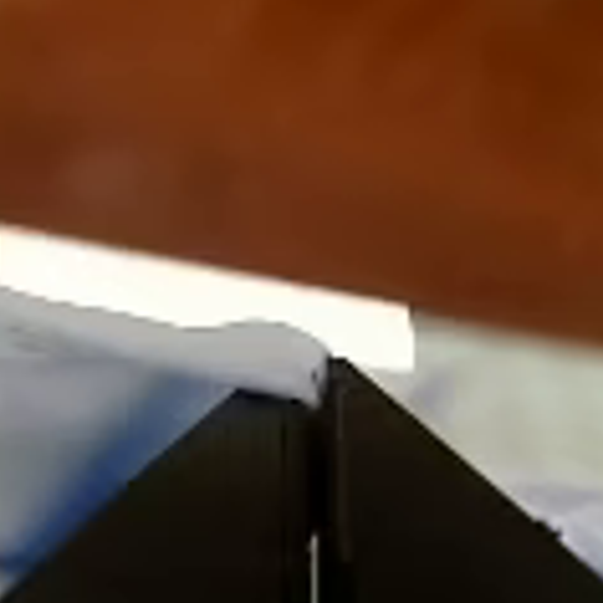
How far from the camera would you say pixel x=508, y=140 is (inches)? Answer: 41.3 inches
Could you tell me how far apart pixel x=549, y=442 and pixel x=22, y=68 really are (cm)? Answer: 44.2 centimeters
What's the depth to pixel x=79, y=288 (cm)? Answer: 71.4 centimeters
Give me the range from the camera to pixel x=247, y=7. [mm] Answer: 937 millimeters
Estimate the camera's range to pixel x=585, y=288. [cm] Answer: 100.2 centimeters
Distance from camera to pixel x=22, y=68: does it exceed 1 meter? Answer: no
